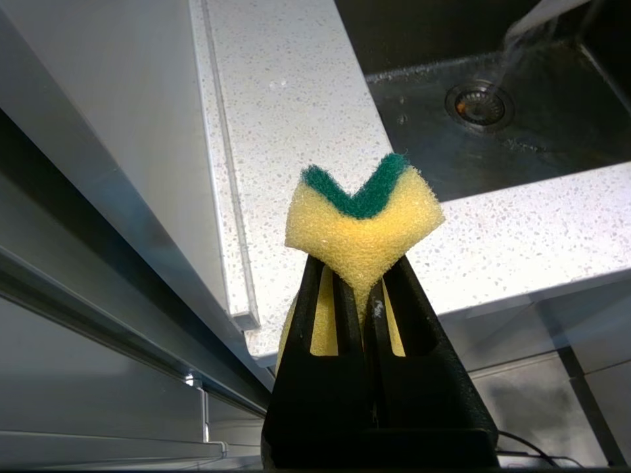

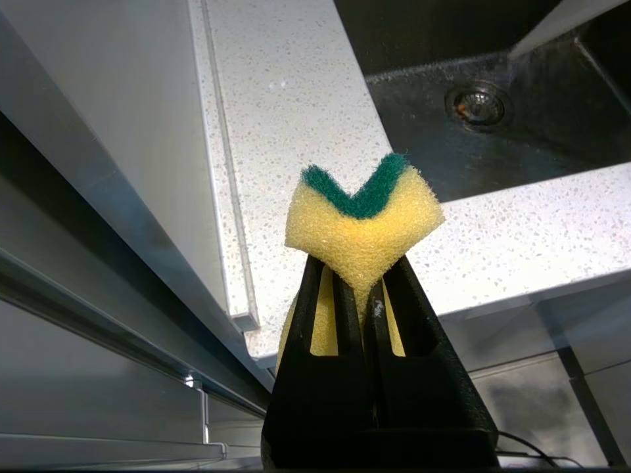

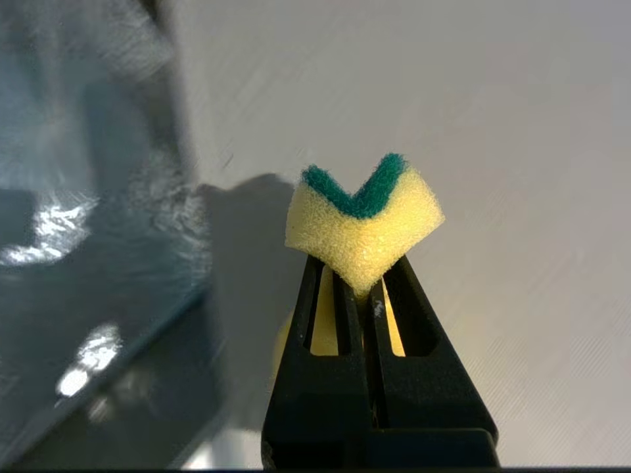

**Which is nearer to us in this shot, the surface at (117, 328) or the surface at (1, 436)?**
surface at (1, 436)

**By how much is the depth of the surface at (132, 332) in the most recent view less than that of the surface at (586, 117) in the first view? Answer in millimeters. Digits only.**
330

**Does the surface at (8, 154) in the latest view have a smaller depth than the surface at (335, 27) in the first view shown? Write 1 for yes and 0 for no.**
1

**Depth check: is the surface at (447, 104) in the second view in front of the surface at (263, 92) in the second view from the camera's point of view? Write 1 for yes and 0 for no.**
0

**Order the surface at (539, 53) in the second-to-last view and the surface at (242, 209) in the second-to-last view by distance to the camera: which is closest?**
surface at (242, 209) in the second-to-last view

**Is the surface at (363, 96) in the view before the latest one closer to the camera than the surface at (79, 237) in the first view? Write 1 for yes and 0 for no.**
0

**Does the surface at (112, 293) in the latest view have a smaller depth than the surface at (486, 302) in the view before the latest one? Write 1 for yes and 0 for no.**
0

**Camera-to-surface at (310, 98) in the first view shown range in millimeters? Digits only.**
454

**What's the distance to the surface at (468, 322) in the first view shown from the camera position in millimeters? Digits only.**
390

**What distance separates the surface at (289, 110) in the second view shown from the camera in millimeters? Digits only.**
448

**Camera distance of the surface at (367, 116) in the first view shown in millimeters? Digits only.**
441

